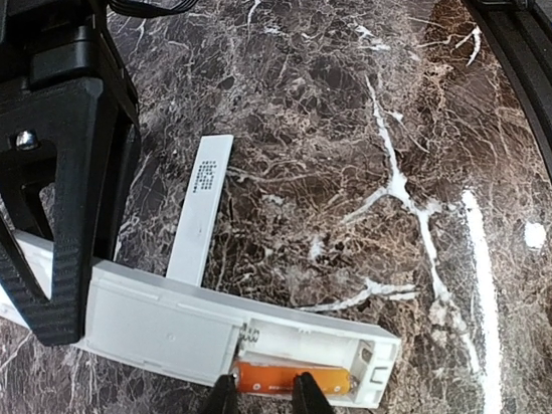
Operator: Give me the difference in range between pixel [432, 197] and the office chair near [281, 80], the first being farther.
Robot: The camera can't see the office chair from here.
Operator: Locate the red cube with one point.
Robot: This photo doesn't show any red cube.
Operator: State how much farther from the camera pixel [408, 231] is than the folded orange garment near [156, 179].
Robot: I can't spot any folded orange garment.
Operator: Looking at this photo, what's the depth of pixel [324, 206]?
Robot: Close to 224 mm.
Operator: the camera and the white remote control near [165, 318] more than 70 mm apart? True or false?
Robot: true
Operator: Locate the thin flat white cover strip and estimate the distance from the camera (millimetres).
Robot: [200, 218], 243 mm
